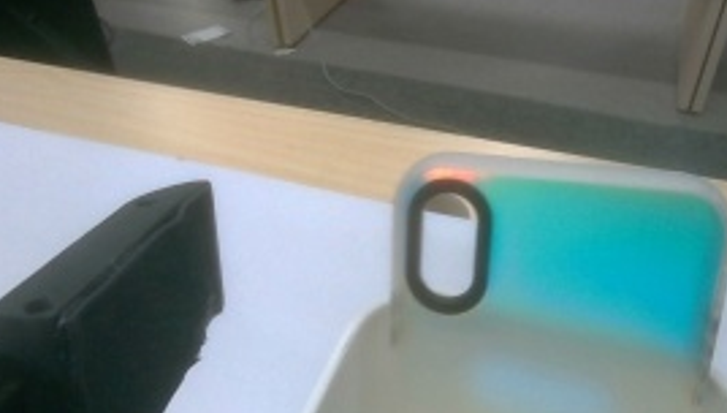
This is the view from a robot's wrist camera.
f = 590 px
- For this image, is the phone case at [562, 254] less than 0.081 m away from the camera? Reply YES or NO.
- NO
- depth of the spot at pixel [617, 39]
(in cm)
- About 176.2 cm
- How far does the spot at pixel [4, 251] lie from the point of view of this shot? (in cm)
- About 32.7 cm
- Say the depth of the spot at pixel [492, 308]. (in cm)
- About 13.9 cm
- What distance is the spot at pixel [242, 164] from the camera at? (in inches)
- About 15.5 in
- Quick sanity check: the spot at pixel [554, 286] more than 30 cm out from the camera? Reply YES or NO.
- NO
